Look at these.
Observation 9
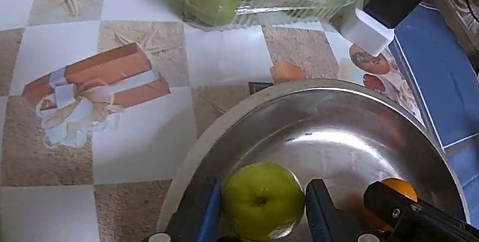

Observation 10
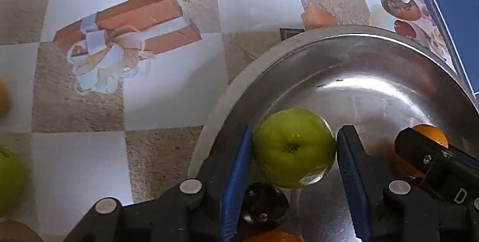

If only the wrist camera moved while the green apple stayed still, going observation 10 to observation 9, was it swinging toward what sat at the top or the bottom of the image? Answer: the top
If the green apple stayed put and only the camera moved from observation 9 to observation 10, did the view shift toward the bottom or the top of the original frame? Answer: the bottom
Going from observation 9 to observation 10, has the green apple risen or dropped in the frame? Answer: risen
